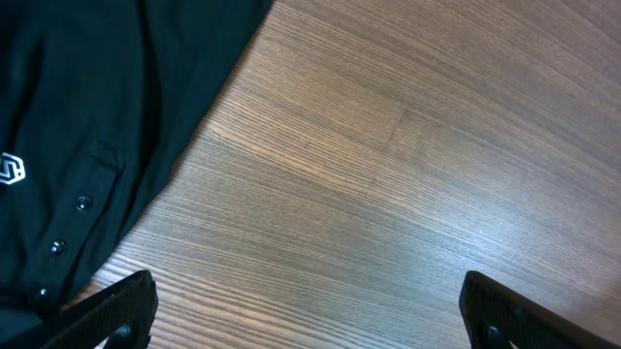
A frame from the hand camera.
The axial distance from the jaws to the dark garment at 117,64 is 0.183 meters.
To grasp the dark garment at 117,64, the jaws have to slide left.
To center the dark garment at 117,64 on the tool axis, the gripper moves 0.149 meters left and 0.043 meters up.
